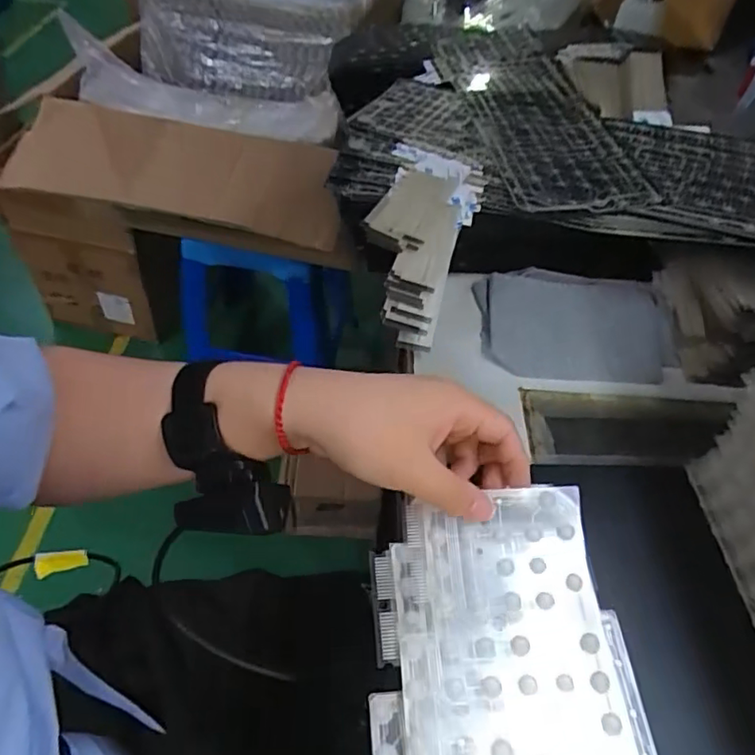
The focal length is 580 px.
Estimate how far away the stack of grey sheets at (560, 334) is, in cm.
47.1
